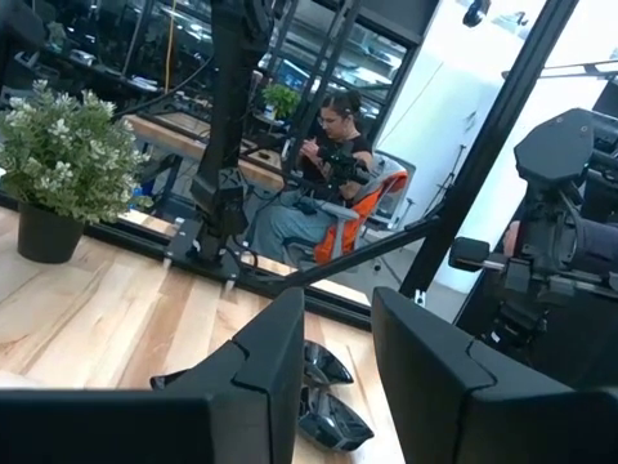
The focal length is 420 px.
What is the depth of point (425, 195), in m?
3.547
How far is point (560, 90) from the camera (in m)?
3.103
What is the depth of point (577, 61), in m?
2.842
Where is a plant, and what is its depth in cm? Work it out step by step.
Position in the image: (70, 159)
Edge pixels: (22, 201), (113, 123)
Span in pixels = √((113 − 22)² + (201 − 123)²) = 120 px
Real span ≈ 14.0 cm
Distance = focal length × real span ÷ span in pixels = 420 × 14.0 ÷ 120 = 49.0 cm
